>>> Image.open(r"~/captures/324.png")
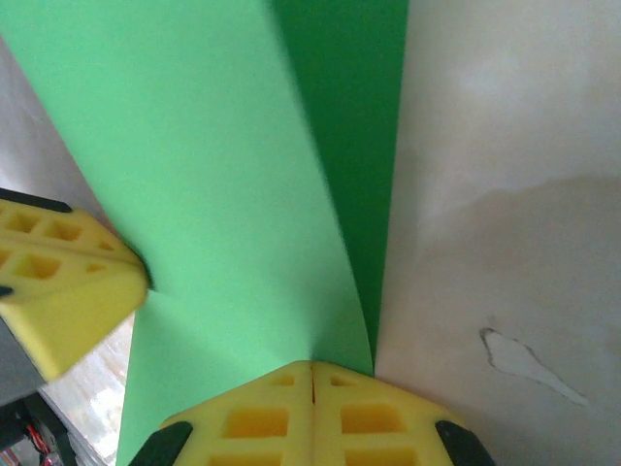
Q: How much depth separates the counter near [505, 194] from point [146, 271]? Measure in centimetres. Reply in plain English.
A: Behind the counter near [505, 194], at a greater camera distance, sits point [146, 271], by 7.8 centimeters.
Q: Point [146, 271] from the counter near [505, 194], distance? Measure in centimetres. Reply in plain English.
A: A string stretched from point [146, 271] to the counter near [505, 194] would measure 11.6 centimeters.
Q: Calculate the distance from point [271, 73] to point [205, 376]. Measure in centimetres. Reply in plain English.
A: As the crow flies, point [271, 73] to point [205, 376] is 10.2 centimeters.
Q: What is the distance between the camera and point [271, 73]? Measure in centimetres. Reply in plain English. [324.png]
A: The depth of point [271, 73] is 6.9 centimeters.
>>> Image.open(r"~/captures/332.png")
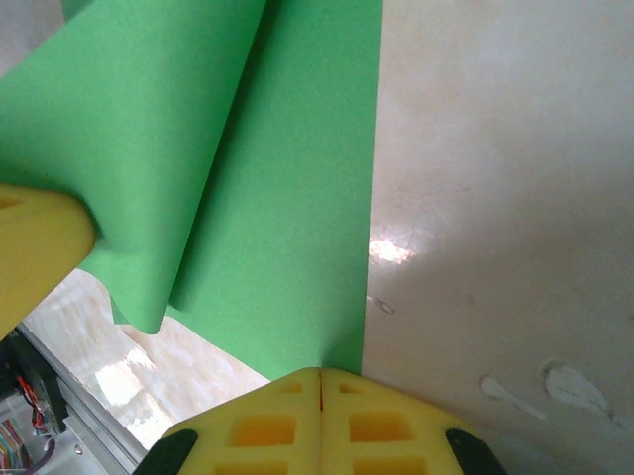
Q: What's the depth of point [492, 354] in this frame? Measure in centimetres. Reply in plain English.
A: From where the picture was taken, point [492, 354] is about 6.4 centimeters away.
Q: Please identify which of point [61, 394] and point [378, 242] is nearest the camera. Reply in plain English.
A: Between point [61, 394] and point [378, 242], the one closer to the camera is point [378, 242].
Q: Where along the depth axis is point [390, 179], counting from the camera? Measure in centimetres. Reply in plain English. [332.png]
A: The camera sees point [390, 179] at a depth of 6.5 centimeters.
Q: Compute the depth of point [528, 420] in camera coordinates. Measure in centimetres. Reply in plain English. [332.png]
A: Point [528, 420] is at a depth of 6.3 centimeters.
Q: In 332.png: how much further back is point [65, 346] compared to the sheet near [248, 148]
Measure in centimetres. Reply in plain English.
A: Seen from the camera, point [65, 346] lies further off than the sheet near [248, 148] by about 17.7 centimeters.
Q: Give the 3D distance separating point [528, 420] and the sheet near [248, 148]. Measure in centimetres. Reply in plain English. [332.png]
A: The sheet near [248, 148] lies at a distance from point [528, 420] of about 7.2 centimeters.
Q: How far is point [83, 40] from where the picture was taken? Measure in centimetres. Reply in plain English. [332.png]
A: Relative to the camera, point [83, 40] sits at a depth of 6.4 centimeters.
